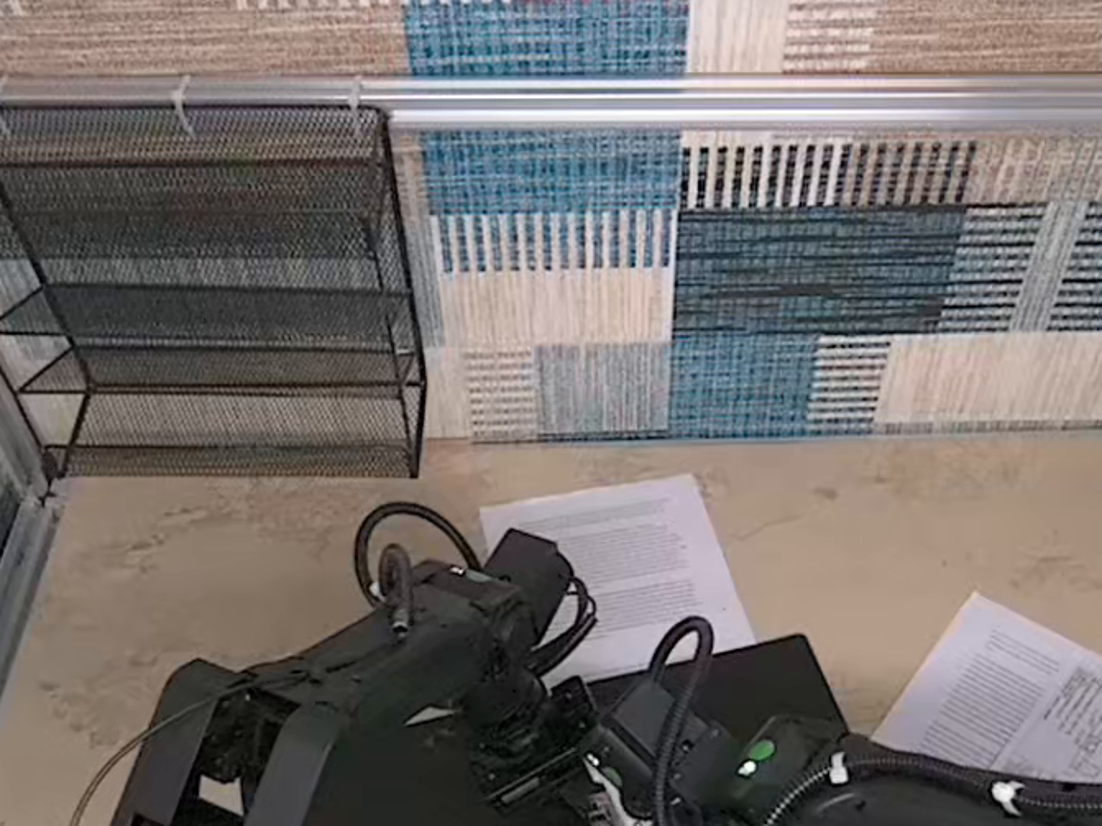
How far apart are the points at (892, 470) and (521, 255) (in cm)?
41.6
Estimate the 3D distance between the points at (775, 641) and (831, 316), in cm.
31.8
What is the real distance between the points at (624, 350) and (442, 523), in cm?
30.8
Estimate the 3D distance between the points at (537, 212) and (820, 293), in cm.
27.2
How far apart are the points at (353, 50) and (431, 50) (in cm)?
5.9
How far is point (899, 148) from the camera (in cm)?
103.4
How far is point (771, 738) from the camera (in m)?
0.68
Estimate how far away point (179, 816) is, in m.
0.58
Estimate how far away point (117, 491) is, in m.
1.24
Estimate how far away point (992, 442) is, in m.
1.25
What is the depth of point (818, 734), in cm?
66.3
